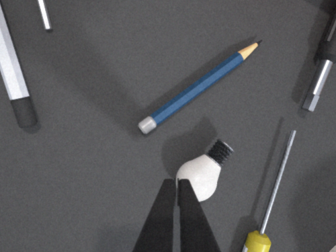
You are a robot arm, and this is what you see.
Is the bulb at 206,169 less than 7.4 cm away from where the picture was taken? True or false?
false
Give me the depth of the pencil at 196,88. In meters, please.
~0.146 m
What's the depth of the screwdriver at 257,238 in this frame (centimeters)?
~16.8 cm
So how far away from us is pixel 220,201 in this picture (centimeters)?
~17.0 cm
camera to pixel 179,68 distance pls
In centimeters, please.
~14.9 cm
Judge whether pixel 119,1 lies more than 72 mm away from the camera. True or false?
true
